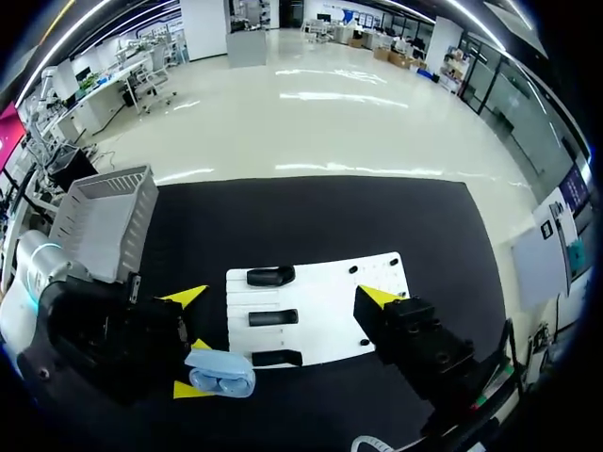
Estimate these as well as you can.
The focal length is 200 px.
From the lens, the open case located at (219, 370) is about 10 centimetres away.
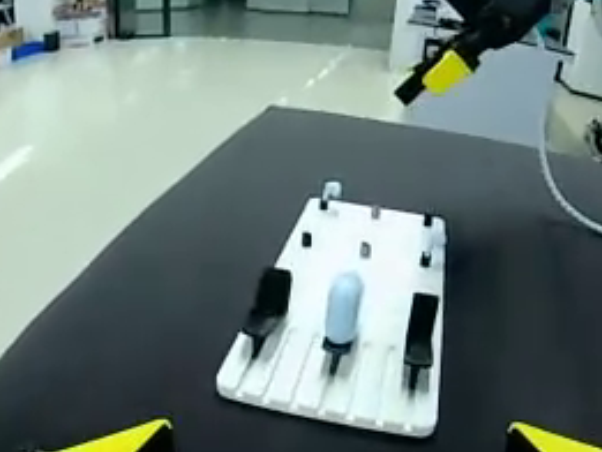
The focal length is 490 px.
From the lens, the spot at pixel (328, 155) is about 72 centimetres away.
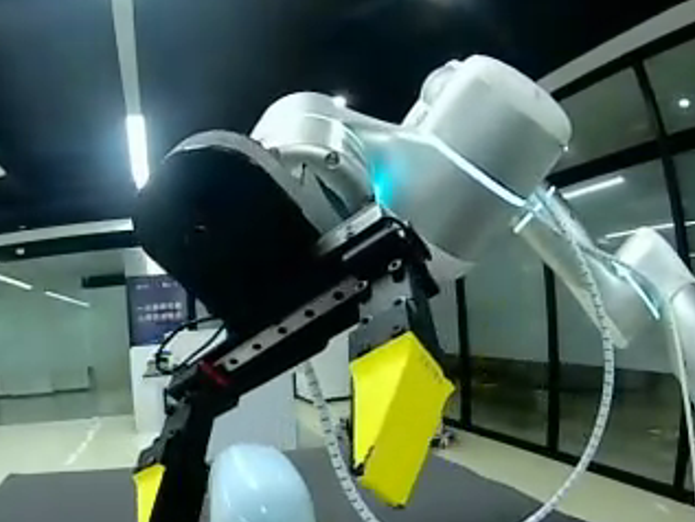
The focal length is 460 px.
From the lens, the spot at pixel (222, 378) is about 19 centimetres away.
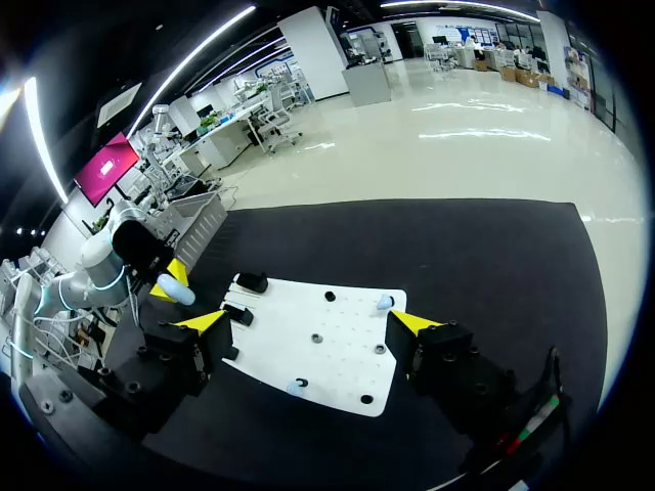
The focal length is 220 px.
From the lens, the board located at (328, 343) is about 25 centimetres away.
